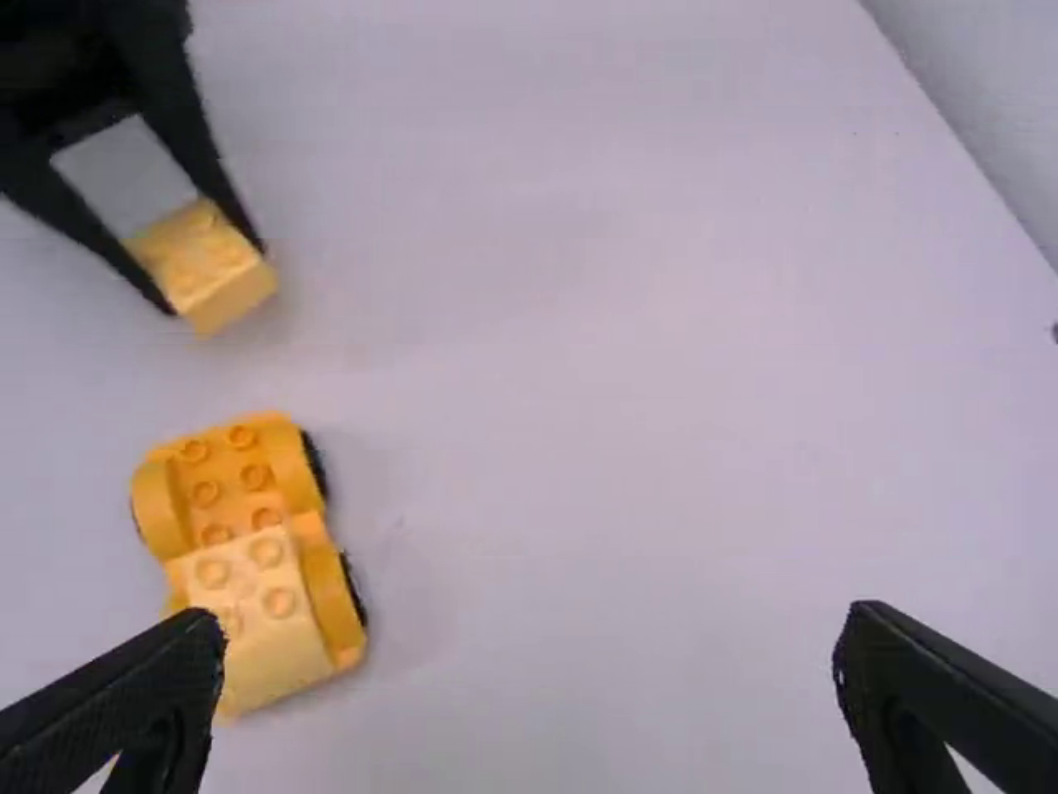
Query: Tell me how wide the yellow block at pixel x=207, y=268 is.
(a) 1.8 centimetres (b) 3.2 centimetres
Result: b
